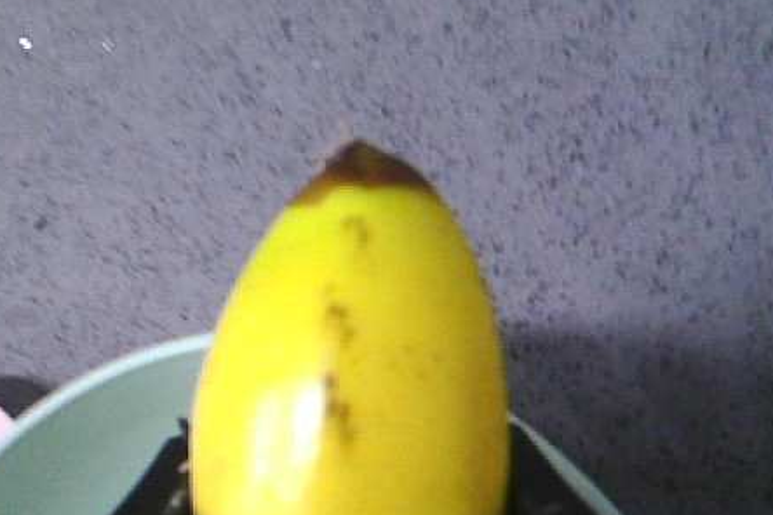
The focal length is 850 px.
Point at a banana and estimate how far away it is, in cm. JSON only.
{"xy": [349, 477], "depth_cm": 8.7}
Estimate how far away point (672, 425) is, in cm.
22.8
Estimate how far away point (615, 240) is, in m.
0.256
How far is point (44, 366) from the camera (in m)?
0.340
